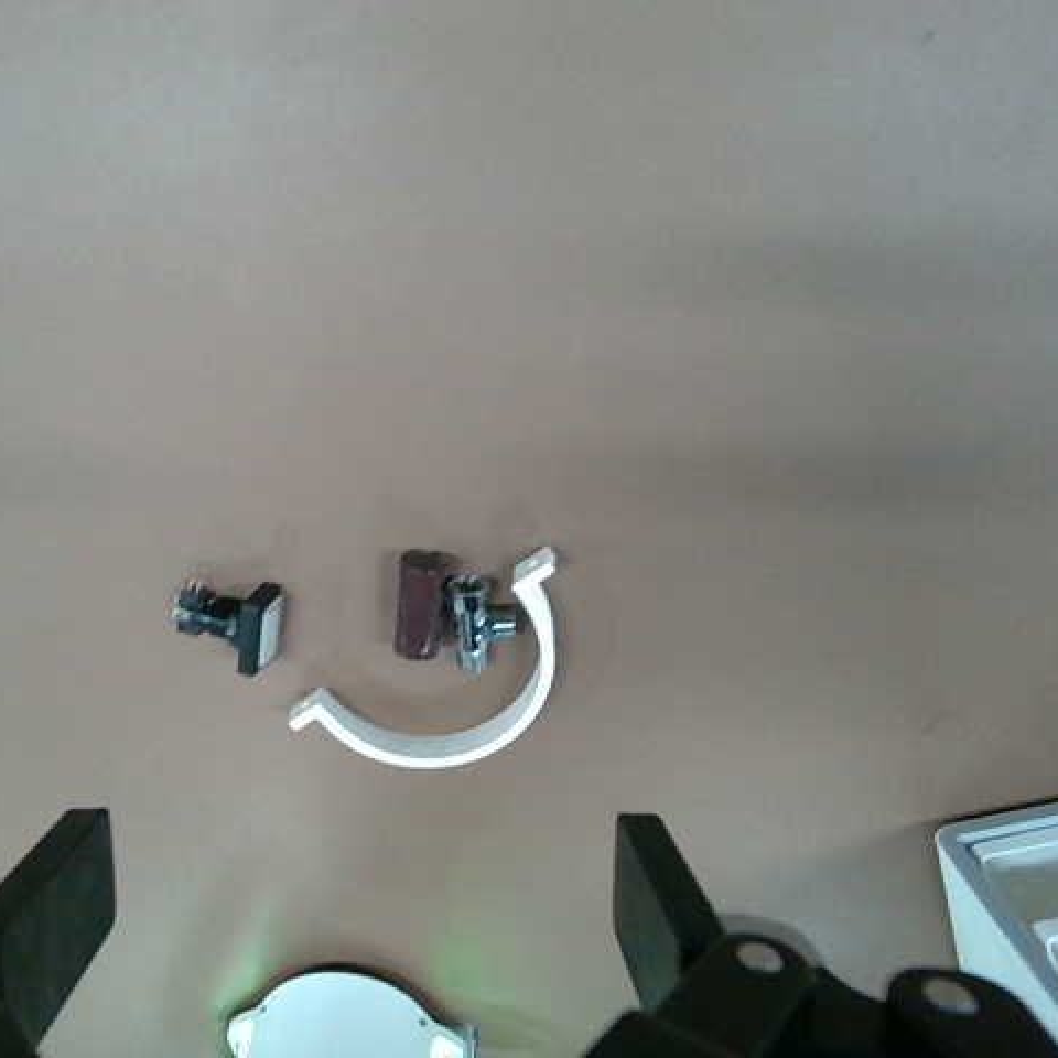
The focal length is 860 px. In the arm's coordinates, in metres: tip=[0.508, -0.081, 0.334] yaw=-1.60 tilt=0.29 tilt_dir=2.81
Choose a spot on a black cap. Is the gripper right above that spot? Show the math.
Black cap: at (232, 624)
Going straight down, the gripper lands at: (450, 430)
Offset right in the image ≈ -0.131 m
Offset up in the image ≈ -0.115 m
Image right, in the arm's axes = (cos(yaw), sin(yaw)) = (cos(-1.60), sin(-1.60)) = (-0.029, -1.000)
Image up, in the arm's axes = (-sin(yaw), cos(yaw)) = (1.000, -0.029)
Move = offset right * image right + offset up * image up = -0.131 * (-0.029, -1.000) + (-0.115) * (1.000, -0.029) = (-0.111, 0.134) m
Target = tip + move = (0.508, -0.081) + (-0.111, 0.134) = (0.397, 0.053) m
Length of the move = sqrt((-0.111)^2 + 0.134^2) = 0.174 m
Lined up (within 0.02 m)? 0.174 >= 0.02, so no
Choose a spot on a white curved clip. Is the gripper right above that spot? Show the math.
White curved clip: at (426, 752)
Going straight down, the gripper lands at: (450, 430)
Offset right in the image ≈ -0.017 m
Offset up in the image ≈ -0.212 m
Image right, in the arm's axes = (cos(yaw), sin(yaw)) = (cos(-1.60), sin(-1.60)) = (-0.029, -1.000)
Image up, in the arm's axes = (-sin(yaw), cos(yaw)) = (1.000, -0.029)
Move = offset right * image right + offset up * image up = -0.017 * (-0.029, -1.000) + (-0.212) * (1.000, -0.029) = (-0.212, 0.023) m
Target = tip + move = (0.508, -0.081) + (-0.212, 0.023) = (0.296, -0.058) m
Length of the move = sqrt((-0.212)^2 + 0.023^2) = 0.213 m
Lined up (within 0.02 m)? 0.213 >= 0.02, so no
